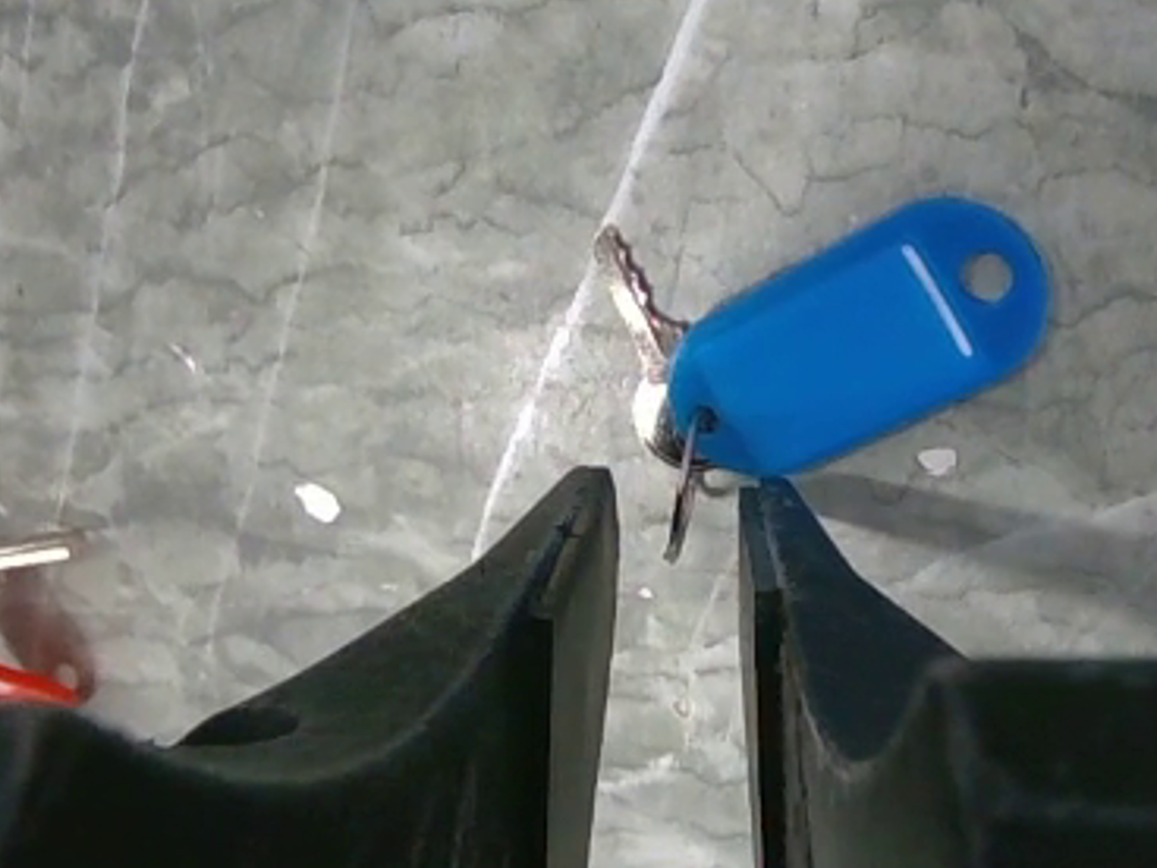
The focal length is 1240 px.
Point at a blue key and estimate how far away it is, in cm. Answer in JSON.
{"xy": [878, 331], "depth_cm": 13.5}
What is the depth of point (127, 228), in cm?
18.5
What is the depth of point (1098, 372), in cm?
13.6
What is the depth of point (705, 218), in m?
0.147
